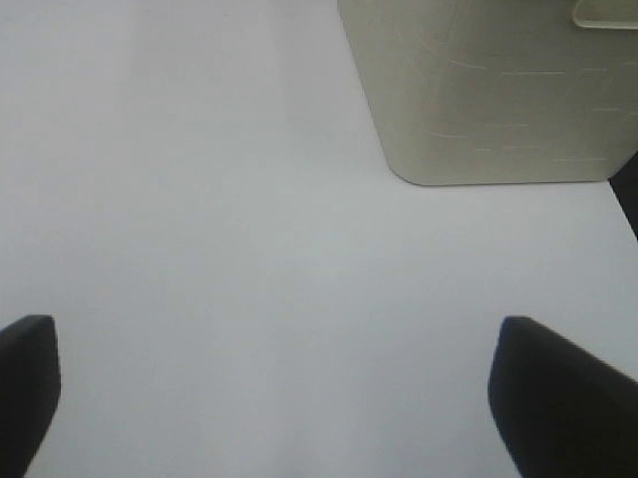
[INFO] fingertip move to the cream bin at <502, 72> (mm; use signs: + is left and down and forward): -154, -24, +276
